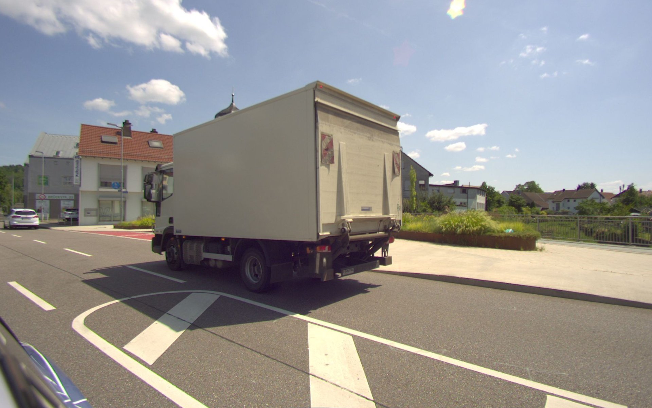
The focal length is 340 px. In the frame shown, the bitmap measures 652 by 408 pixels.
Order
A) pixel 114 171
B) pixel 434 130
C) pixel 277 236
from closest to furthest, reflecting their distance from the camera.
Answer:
pixel 277 236 → pixel 434 130 → pixel 114 171

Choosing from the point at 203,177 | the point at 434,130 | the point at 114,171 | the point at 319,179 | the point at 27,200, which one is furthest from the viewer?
the point at 27,200

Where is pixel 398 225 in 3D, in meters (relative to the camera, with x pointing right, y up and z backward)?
(1.08, -0.31, -4.72)

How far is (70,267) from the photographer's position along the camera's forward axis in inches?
335

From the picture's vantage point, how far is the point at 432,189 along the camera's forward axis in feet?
18.8

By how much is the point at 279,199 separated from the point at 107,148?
108ft

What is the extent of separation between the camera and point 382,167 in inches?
177

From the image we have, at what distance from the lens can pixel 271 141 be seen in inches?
208

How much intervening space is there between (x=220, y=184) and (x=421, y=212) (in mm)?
3577

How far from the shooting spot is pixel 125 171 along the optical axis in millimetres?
31444

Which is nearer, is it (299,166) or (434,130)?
(299,166)

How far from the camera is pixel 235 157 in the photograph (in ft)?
19.3

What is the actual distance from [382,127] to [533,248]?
29.7ft

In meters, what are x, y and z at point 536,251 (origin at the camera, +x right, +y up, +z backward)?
(6.92, -1.50, -10.86)

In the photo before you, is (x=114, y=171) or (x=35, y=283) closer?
(x=35, y=283)

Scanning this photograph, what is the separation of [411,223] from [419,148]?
3.97ft

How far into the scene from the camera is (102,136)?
108ft

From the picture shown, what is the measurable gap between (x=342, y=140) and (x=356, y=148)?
255mm

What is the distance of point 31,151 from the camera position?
5639 centimetres

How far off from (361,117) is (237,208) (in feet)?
9.12

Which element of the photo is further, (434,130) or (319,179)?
(434,130)

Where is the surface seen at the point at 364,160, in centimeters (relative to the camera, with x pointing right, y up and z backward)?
(55, 51, -421)

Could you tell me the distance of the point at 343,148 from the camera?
4.33 m
